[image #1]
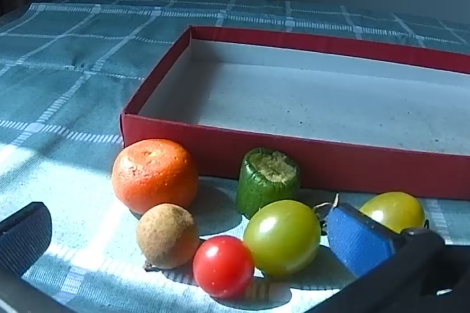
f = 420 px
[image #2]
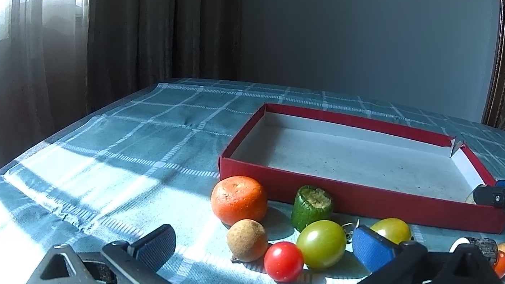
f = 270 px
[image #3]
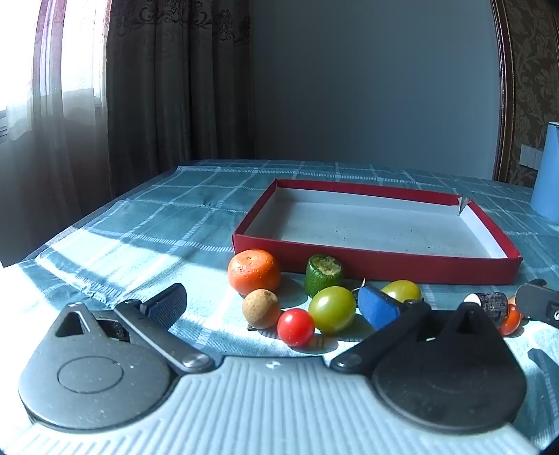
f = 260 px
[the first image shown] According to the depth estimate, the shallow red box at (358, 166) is nine inches from the camera.
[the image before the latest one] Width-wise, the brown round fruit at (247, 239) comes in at one inch.
